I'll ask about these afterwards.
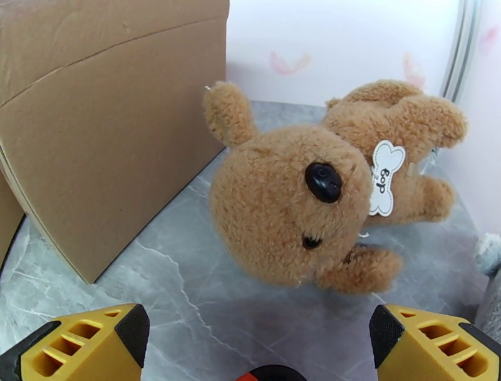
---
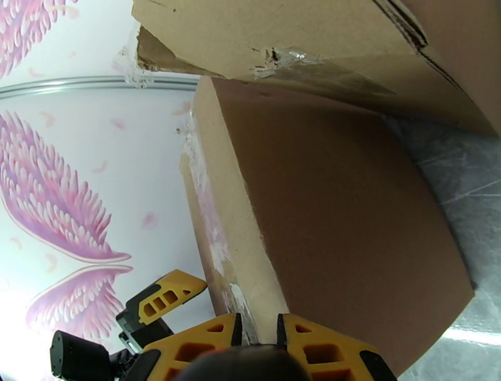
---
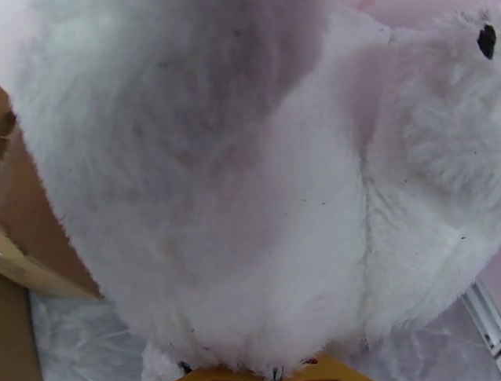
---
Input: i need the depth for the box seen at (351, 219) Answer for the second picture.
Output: about 13.3 centimetres
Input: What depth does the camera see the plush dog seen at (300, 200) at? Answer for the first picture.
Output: about 13.4 centimetres
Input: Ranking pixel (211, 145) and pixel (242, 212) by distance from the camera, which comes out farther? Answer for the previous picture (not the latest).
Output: pixel (211, 145)
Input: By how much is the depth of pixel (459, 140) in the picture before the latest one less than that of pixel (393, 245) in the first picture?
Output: 7.0 centimetres
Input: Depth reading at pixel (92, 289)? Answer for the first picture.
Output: about 17.9 centimetres
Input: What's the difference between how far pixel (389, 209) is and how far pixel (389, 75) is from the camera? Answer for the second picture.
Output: about 7.1 centimetres
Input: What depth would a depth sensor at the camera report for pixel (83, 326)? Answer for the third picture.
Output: about 38.3 centimetres
